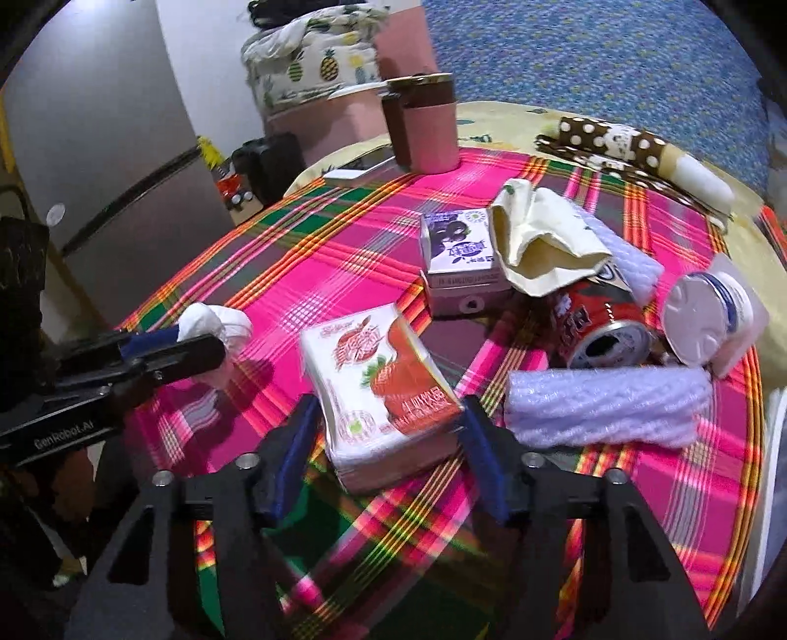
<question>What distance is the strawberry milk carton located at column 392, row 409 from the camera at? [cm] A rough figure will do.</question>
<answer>11</answer>
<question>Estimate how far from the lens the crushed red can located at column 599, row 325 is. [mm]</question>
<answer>106</answer>
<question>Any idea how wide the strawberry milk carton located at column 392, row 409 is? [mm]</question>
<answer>47</answer>
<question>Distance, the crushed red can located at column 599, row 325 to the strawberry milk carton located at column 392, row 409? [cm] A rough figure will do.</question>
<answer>9</answer>
